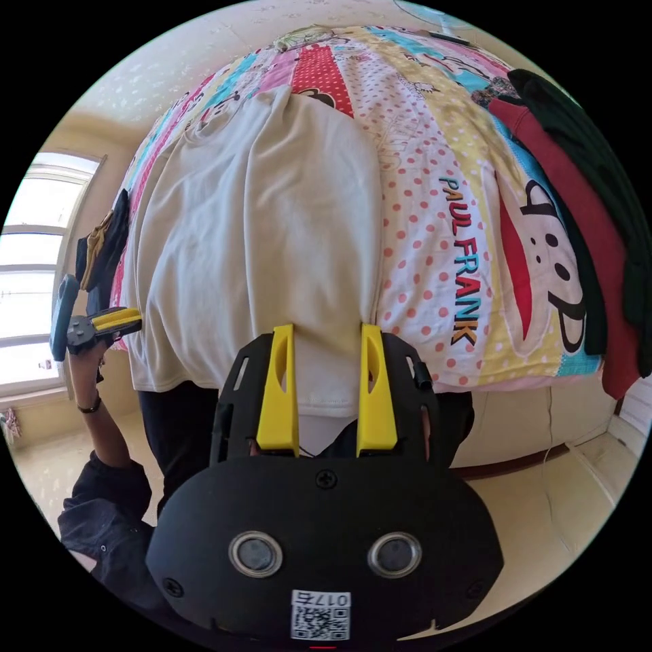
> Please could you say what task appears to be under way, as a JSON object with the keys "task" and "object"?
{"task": "handling or folding clothes", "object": "pale garment"}
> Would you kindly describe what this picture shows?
A fisheye view from a gripper shows a pale garment spread out on a colourful patterned bed cover, with other clothes lying nearby and a bright window to the left.
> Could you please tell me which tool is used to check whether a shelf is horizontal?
A spirit level.
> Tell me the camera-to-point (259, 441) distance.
Roughly 6.0 cm.
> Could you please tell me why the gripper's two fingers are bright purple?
They're actually yellow, not purple.
